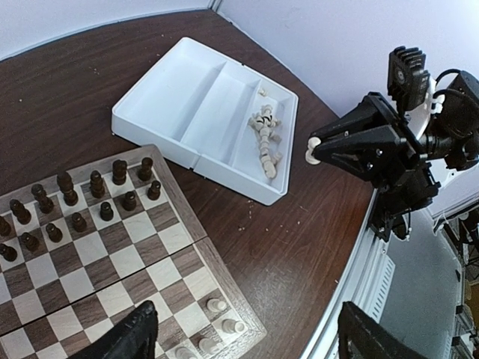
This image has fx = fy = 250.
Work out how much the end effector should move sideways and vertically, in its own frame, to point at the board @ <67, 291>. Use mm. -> left 181 / down 89
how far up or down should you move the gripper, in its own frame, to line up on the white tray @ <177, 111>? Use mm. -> up 38
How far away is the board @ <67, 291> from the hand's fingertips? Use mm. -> 213
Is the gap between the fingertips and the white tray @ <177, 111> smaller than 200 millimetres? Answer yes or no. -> No
